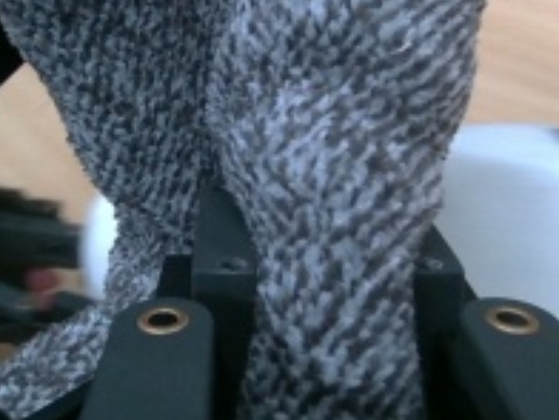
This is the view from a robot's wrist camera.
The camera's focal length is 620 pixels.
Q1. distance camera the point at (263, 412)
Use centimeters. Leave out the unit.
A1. 7.5

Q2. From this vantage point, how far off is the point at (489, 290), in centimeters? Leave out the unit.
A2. 26.6

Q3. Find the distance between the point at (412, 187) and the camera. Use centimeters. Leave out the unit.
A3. 7.6

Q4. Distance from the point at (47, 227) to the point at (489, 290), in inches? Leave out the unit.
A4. 7.7

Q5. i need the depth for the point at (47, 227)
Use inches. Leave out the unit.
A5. 10.9

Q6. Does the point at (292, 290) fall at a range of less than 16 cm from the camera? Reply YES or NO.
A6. YES

